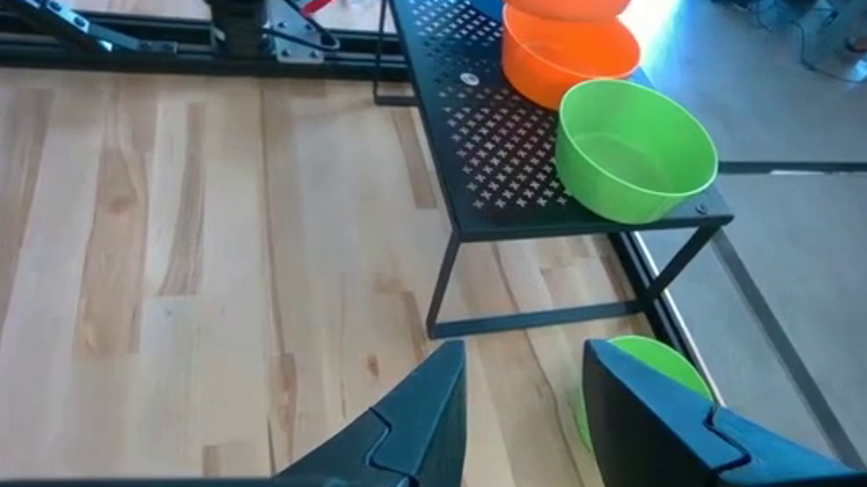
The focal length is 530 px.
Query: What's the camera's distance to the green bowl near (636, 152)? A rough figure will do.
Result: The camera is 43 centimetres from the green bowl near (636, 152).
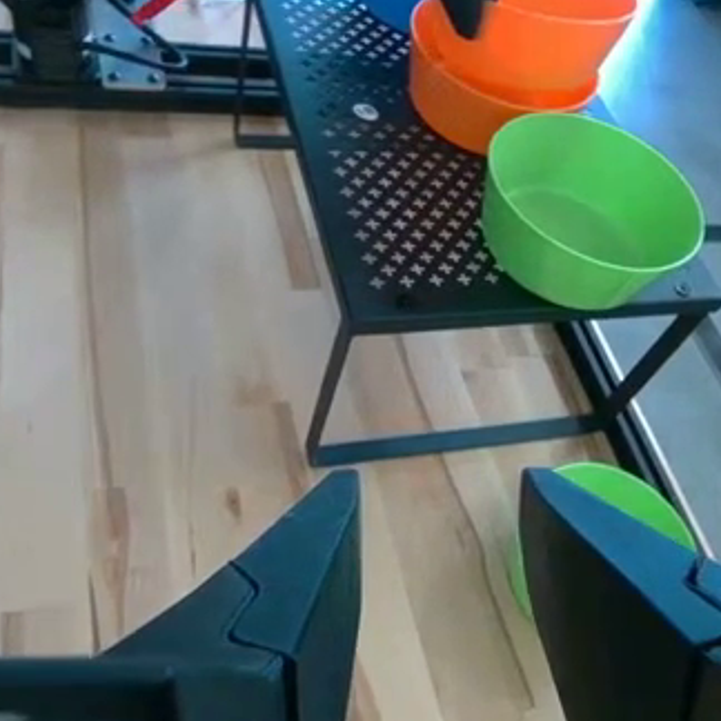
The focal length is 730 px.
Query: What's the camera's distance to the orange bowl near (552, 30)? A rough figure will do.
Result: The camera is 36 centimetres from the orange bowl near (552, 30).
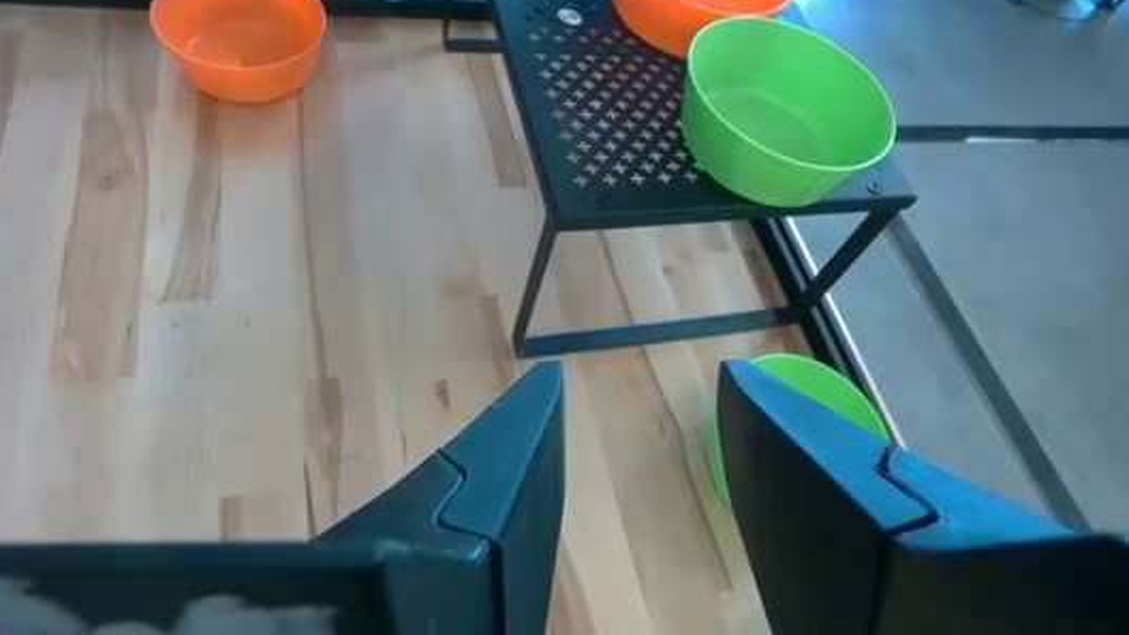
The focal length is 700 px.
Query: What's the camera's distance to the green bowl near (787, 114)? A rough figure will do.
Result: The camera is 42 centimetres from the green bowl near (787, 114).
